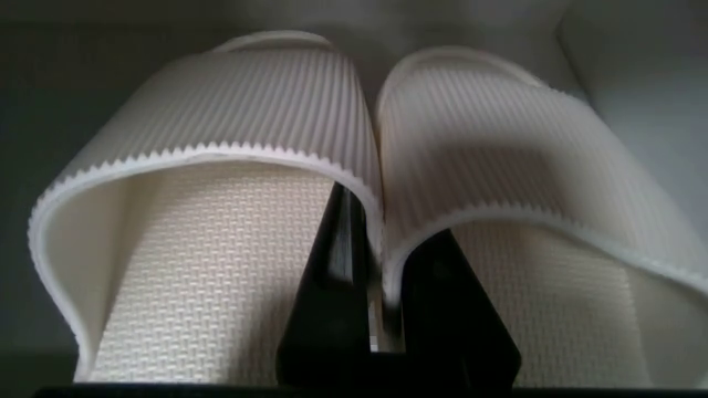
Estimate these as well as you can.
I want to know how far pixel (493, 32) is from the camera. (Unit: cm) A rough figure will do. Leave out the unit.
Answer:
23
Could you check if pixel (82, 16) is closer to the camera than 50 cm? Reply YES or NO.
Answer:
YES
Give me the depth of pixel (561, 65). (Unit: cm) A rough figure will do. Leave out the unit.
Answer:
22
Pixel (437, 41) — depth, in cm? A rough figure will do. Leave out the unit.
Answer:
24
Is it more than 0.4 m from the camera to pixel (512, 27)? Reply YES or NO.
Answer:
NO
